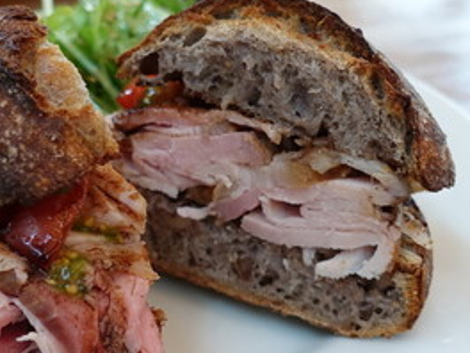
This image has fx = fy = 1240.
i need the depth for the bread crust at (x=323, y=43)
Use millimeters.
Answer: Roughly 370 mm.
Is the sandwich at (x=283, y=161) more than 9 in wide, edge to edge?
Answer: No
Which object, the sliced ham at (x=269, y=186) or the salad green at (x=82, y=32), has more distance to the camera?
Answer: The salad green, by depth.
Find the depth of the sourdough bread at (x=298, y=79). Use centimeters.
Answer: Roughly 37.2 cm.
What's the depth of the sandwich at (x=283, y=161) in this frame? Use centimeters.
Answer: Depth: 38.8 cm.
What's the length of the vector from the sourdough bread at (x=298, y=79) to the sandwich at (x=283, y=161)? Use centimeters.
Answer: It's about 2.9 cm.
